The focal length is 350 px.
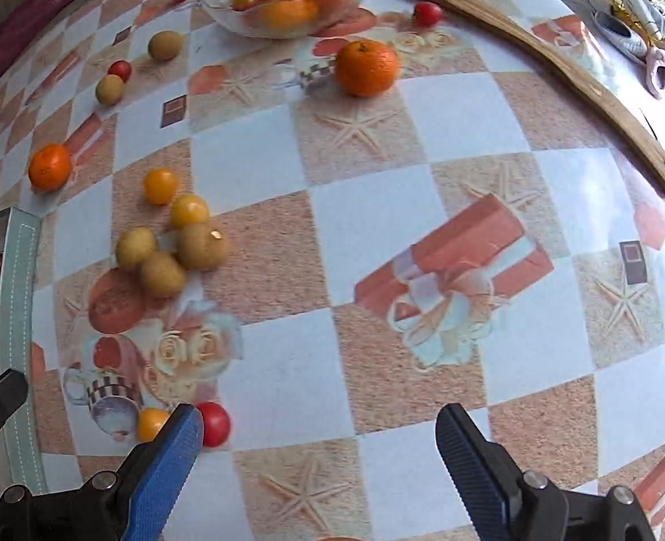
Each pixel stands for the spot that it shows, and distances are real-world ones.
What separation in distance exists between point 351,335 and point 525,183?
5.02 inches

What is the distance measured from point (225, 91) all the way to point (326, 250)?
13.6cm

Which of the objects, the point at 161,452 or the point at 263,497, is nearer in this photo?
the point at 161,452

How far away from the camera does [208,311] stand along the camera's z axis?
0.176 m

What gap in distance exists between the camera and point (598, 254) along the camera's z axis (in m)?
0.155

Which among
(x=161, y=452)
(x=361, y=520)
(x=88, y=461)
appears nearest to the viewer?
(x=161, y=452)

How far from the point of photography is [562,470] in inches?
5.22

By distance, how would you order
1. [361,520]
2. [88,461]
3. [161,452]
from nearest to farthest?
1. [161,452]
2. [361,520]
3. [88,461]

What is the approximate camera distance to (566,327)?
0.492 ft

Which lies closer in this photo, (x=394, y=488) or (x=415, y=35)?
(x=394, y=488)

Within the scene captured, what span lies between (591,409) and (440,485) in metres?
0.093

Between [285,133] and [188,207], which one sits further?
[285,133]

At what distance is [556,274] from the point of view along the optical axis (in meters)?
0.156

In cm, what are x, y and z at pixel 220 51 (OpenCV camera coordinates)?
(-8.2, -17.1, 21.8)

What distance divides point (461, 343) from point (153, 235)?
0.565 ft

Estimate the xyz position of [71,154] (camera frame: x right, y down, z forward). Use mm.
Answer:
(-218, -109, 223)

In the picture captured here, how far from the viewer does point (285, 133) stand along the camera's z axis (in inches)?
7.58

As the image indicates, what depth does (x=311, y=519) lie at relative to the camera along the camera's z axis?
0.479 ft

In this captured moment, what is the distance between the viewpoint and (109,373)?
0.582 ft

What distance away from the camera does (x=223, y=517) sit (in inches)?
5.93

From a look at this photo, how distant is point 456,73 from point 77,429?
13.65 inches

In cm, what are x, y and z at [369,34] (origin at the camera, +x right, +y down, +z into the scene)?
(2.7, -16.8, 20.4)

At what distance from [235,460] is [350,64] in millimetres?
222
